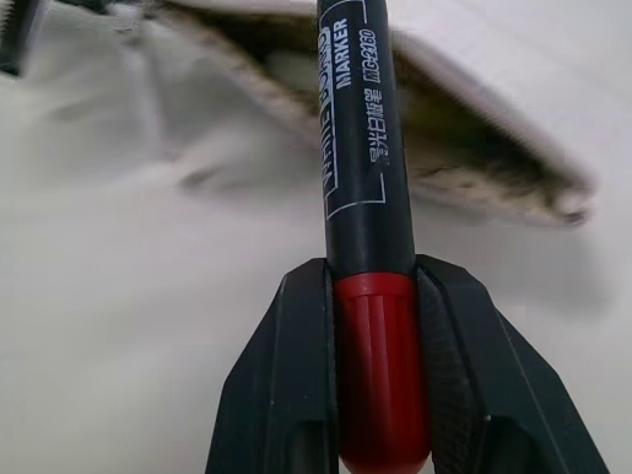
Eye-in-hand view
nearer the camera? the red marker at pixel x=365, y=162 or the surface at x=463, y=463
the surface at x=463, y=463
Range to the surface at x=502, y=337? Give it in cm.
6.7 centimeters
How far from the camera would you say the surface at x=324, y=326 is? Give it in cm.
7.1 centimeters
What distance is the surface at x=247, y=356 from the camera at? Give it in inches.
2.6 inches
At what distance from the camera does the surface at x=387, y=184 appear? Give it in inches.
3.7 inches
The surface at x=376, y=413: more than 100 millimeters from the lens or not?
no
